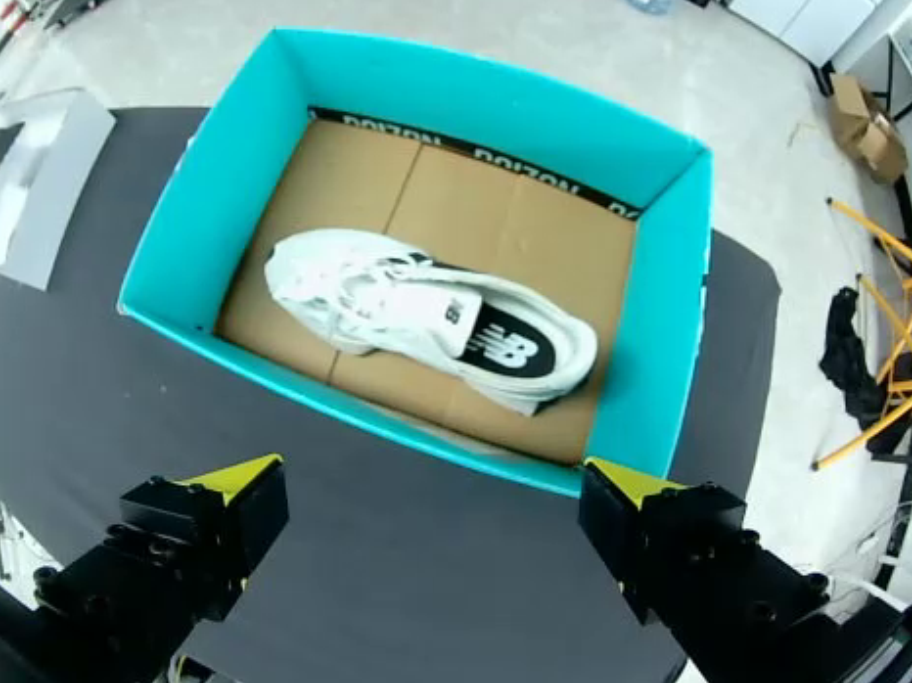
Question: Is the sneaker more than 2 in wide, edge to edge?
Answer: Yes

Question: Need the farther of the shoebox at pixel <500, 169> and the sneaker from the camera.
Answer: shoebox

